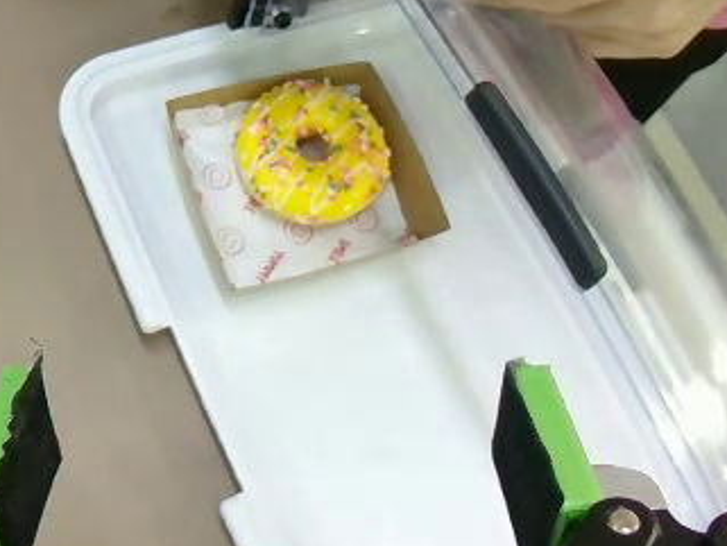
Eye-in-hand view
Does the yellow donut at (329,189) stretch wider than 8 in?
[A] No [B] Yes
[A]
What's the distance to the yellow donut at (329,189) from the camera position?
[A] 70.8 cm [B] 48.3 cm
[B]
